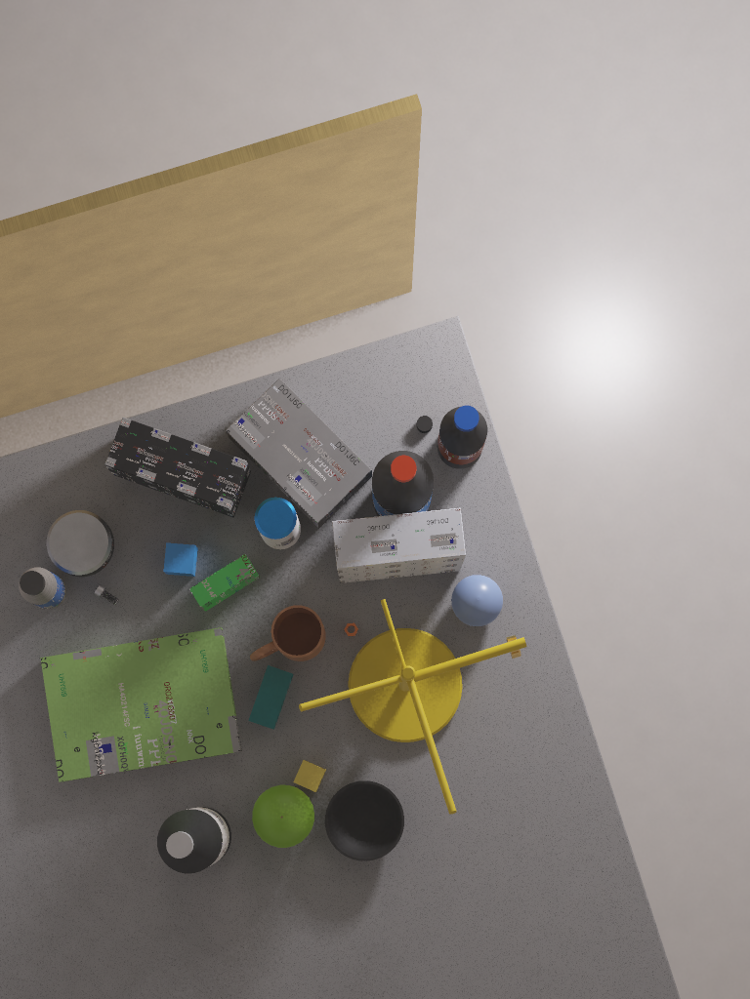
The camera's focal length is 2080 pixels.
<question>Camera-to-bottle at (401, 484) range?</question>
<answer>Depth: 2.48 m.</answer>
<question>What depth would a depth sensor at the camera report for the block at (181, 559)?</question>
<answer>2.70 m from the camera.</answer>
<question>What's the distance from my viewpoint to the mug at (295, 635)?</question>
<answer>It's roughly 2.72 m from the lens.</answer>
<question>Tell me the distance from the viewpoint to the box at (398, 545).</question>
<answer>It's about 2.53 m away.</answer>
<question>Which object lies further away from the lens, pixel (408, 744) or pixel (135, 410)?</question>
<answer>Looks like pixel (135, 410).</answer>
